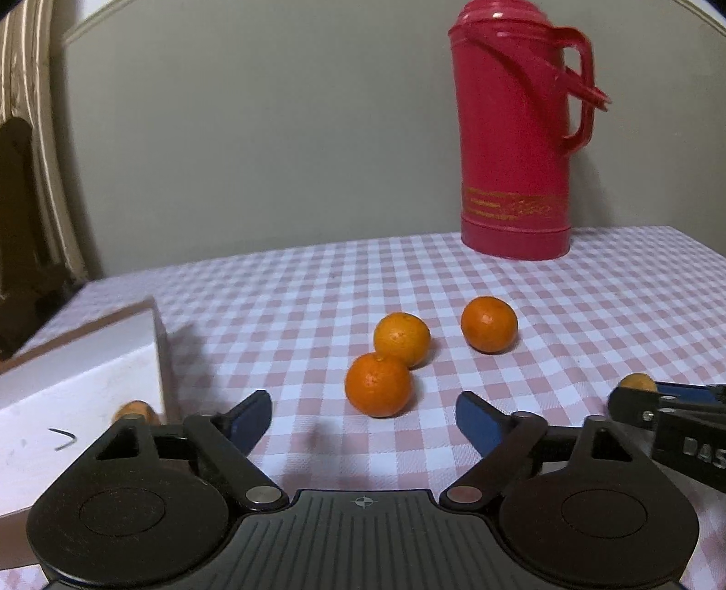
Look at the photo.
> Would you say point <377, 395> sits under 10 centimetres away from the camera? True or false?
False
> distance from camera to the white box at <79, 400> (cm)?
21.3 centimetres or so.
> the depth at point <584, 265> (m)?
Its depth is about 0.347 metres.
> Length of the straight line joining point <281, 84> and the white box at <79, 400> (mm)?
It comes to 471 millimetres.
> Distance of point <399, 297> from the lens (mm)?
That's 325 millimetres.
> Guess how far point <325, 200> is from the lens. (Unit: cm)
It's about 50.2 centimetres away.
